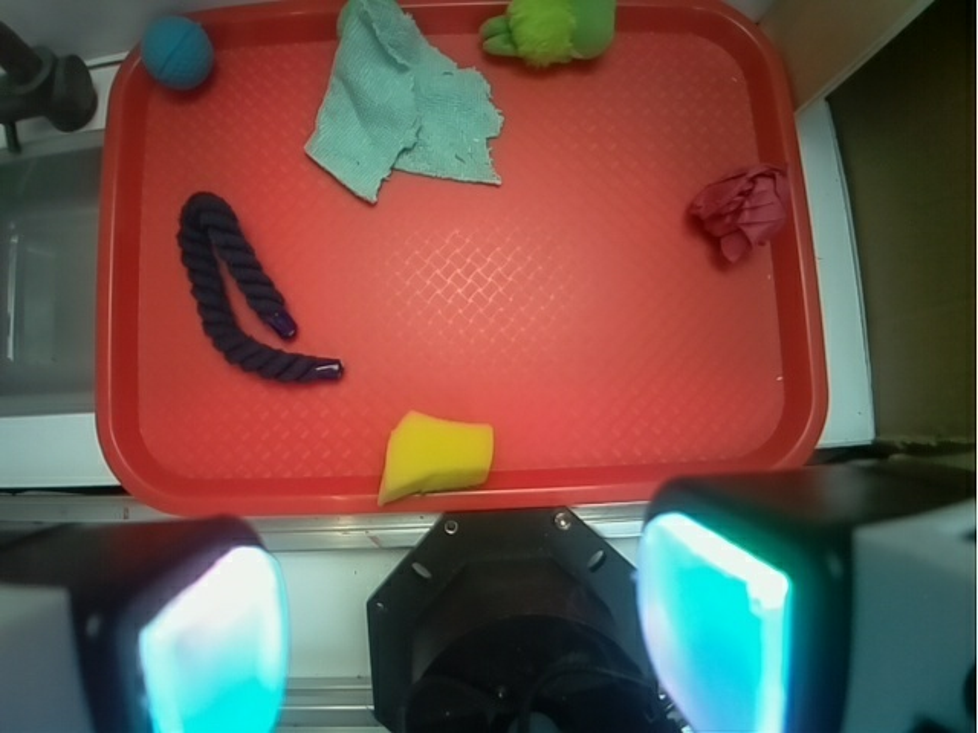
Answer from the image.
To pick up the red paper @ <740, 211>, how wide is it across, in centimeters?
4.9 cm
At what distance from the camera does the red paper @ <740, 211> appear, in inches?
10.3 in
